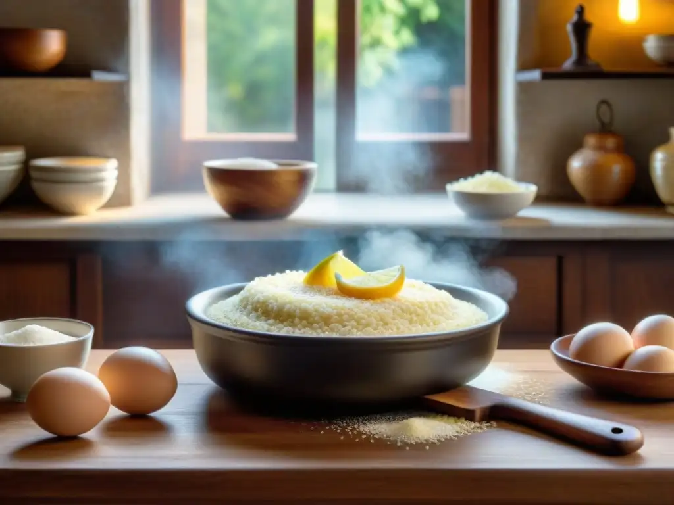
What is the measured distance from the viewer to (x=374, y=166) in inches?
135

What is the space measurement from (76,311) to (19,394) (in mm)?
1434

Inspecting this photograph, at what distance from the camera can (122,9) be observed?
3.07 m

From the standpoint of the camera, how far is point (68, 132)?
311cm

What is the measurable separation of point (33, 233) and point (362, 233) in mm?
894

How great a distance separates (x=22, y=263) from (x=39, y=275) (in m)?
0.06

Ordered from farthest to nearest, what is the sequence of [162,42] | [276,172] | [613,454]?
[162,42], [276,172], [613,454]

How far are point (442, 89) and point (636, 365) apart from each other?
7.50ft

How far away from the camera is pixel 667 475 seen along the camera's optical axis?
1.04m

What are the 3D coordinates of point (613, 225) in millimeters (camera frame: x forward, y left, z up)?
(2680, -761, 73)

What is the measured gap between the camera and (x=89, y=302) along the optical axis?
8.85 ft

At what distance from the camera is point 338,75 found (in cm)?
338

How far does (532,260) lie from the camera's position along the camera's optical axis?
2705mm

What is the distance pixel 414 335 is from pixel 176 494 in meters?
0.33

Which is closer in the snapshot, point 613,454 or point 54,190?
point 613,454

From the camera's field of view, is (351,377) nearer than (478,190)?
Yes

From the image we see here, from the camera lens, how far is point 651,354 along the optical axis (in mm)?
1289

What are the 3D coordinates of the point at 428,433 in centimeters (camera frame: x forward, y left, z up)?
(115, -11, -21)

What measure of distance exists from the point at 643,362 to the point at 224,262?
1.59m

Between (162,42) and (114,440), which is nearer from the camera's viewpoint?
(114,440)

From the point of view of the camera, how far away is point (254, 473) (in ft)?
3.42

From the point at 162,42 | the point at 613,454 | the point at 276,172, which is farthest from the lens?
the point at 162,42

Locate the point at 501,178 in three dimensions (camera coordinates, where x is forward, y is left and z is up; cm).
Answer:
(280, -47, 21)
